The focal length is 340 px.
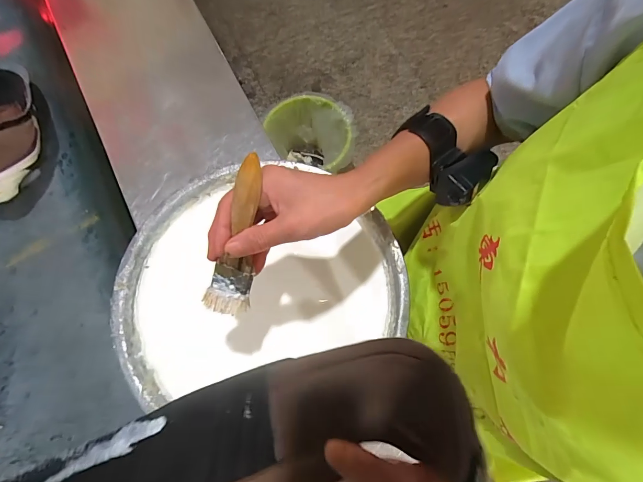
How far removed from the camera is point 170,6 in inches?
30.49

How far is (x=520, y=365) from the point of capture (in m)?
0.187

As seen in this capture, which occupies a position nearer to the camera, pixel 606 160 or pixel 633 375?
pixel 633 375

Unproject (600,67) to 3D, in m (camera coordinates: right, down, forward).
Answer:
(0.176, -0.109, 0.215)

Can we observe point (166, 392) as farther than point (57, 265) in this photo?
No

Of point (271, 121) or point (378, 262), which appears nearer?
point (378, 262)

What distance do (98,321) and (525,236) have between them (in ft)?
1.777

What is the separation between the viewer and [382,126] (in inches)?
50.91

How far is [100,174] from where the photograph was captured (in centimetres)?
56.3

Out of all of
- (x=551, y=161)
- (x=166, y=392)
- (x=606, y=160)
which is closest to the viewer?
(x=606, y=160)

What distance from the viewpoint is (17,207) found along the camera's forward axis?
21.17 inches

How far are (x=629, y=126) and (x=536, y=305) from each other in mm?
101

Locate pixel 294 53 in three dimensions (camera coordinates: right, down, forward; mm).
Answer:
(-111, -776, 1411)

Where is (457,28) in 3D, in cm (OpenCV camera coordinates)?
(55.3, -86.8, 139.2)

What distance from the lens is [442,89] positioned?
1331mm

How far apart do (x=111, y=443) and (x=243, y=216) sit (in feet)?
0.544

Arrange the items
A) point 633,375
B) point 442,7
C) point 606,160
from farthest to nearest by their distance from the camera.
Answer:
point 442,7
point 606,160
point 633,375

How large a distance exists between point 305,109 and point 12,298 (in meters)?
0.836

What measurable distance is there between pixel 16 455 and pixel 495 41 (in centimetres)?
177.4

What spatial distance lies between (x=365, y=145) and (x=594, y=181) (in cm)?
116.6

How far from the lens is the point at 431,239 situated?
39.8 cm

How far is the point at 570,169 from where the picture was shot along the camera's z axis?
19.4 cm

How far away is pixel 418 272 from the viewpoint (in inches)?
16.29
